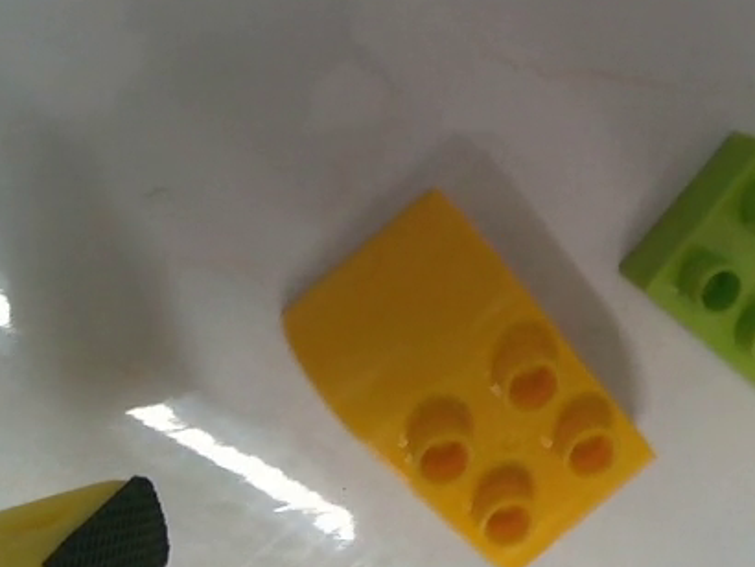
width across the orange-yellow sloped brick: 32 mm.
the table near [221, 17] z distance from camera: 96 mm.
